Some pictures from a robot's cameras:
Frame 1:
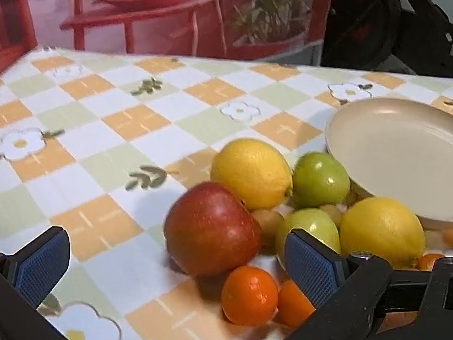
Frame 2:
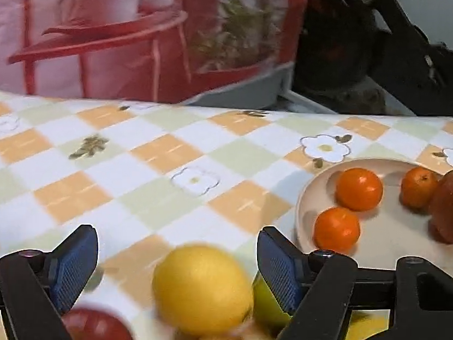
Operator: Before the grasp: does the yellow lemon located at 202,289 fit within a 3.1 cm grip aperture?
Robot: nope
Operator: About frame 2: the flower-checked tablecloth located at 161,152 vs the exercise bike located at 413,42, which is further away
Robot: The exercise bike is more distant.
